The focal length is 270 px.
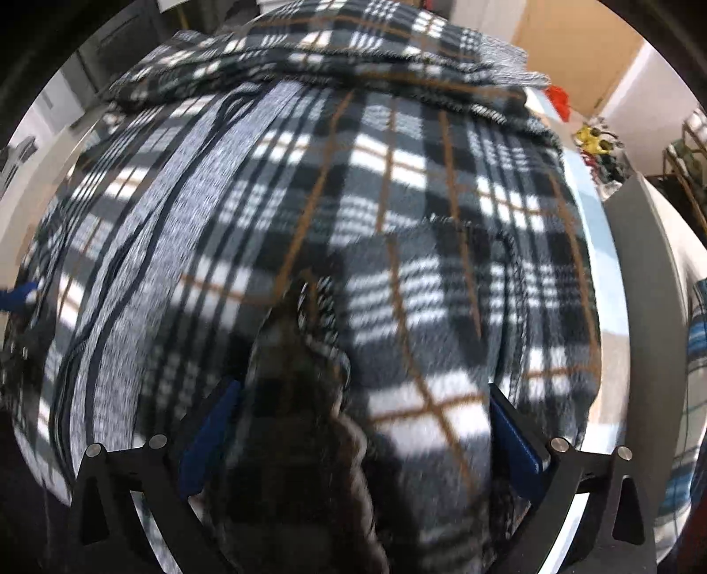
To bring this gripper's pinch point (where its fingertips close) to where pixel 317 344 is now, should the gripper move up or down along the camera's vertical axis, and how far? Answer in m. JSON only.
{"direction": "up", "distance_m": 0.024}

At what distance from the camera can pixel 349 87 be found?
0.484ft

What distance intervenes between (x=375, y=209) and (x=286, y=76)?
0.143 m

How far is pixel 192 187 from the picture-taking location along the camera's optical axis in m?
0.110

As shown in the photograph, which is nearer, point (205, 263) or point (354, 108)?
point (205, 263)

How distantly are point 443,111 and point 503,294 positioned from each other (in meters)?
0.136

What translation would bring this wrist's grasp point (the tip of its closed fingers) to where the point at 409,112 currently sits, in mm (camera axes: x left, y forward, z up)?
(-31, 13, 161)

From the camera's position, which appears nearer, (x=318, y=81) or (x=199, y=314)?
(x=199, y=314)

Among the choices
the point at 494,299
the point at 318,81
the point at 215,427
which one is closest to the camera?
the point at 215,427

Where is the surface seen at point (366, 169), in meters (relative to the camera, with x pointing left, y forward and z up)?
(-0.003, 0.121, 0.066)

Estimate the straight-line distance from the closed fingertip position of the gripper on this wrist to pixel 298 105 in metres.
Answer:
0.169

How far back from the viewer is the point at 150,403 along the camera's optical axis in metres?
0.080

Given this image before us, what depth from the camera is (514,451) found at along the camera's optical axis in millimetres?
69

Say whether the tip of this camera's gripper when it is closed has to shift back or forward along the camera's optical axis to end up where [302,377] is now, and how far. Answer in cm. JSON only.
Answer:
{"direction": "back", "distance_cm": 4.3}

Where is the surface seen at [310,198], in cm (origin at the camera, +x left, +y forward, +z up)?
(2.1, 11.3, 4.7)

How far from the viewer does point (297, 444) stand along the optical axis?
0.078 m

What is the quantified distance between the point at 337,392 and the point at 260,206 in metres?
0.084

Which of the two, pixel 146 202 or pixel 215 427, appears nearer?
pixel 215 427

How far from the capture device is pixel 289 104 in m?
0.137

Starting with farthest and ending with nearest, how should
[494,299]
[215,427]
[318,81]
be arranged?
[318,81] → [494,299] → [215,427]

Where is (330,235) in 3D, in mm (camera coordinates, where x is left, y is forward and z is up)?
(11, 108, 28)

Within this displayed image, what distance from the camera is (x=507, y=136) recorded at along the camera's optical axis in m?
0.145

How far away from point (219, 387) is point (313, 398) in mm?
33

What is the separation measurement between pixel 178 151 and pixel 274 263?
0.366 feet

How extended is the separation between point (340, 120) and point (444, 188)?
0.074m

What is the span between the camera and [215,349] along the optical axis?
0.297 feet

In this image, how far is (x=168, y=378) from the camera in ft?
0.277
